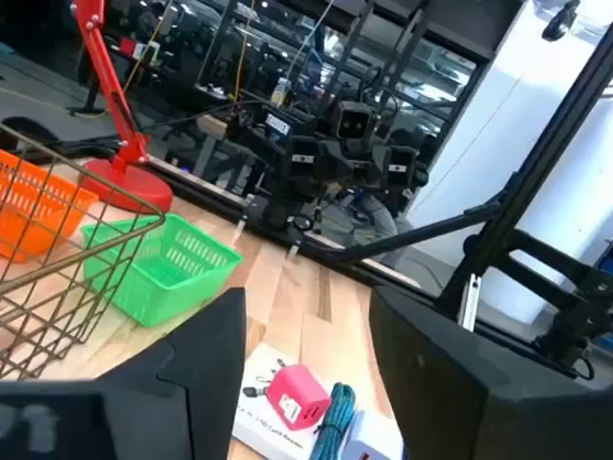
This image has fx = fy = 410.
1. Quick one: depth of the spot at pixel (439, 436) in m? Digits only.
0.07
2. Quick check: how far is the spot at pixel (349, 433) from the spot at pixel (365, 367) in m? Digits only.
0.16
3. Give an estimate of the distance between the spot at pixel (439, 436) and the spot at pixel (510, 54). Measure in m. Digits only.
4.21
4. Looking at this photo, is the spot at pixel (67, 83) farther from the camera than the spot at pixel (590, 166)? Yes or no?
yes
